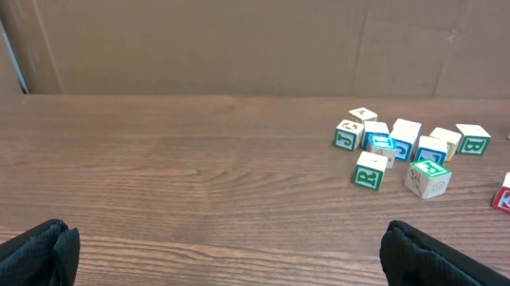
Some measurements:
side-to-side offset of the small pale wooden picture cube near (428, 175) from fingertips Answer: Roughly 9.0 in to the right.
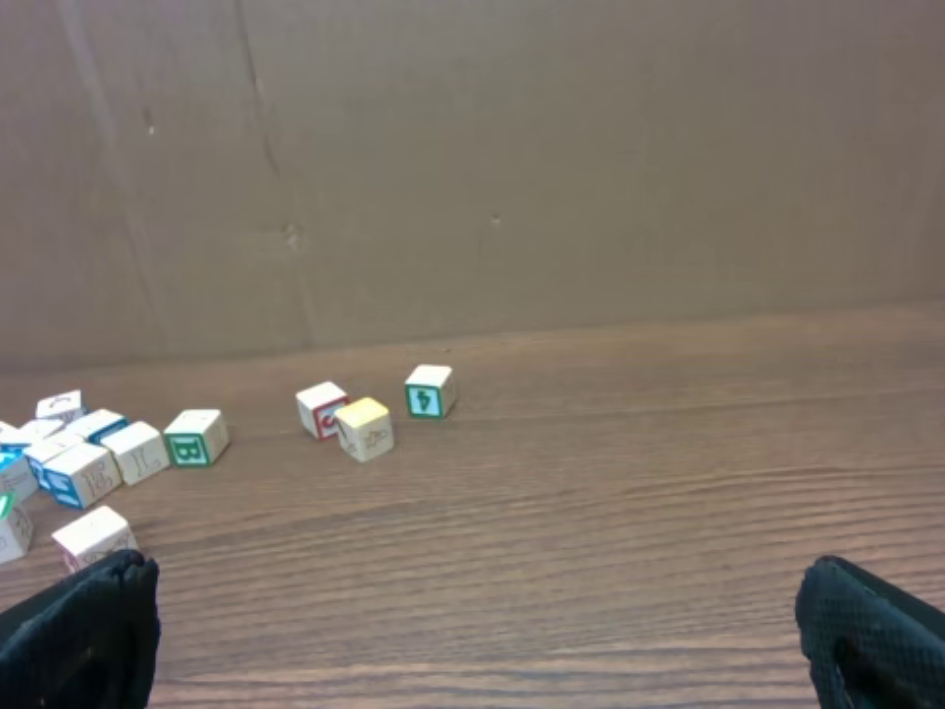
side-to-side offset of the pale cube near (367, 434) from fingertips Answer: Roughly 3.6 in to the left.
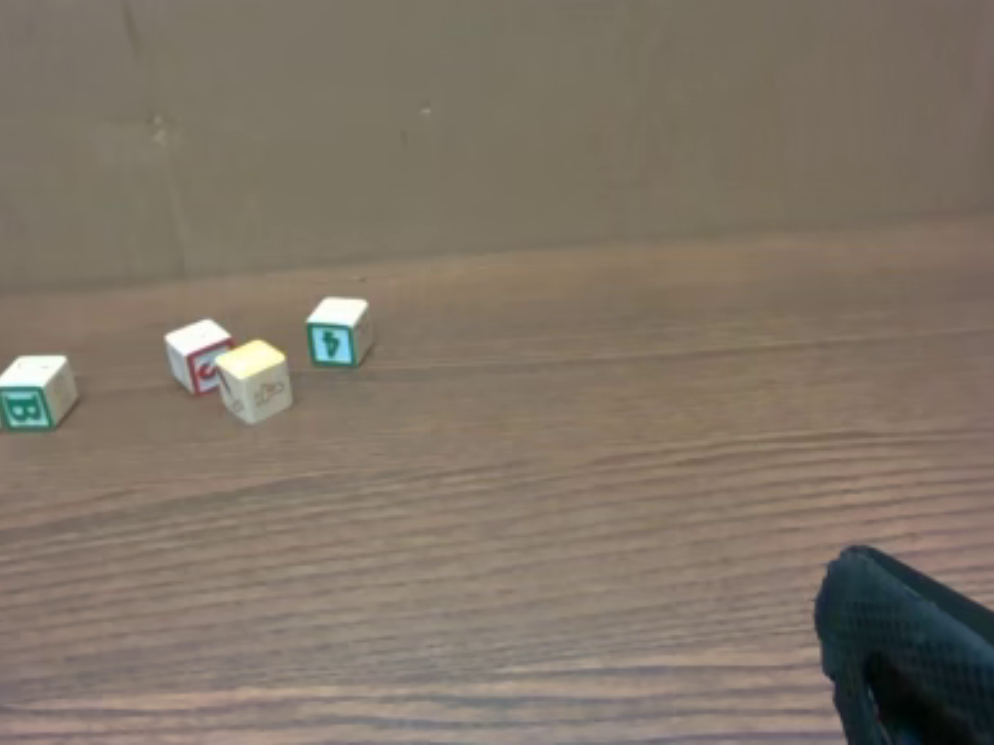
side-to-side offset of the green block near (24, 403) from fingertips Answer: Roughly 8.8 in to the left.
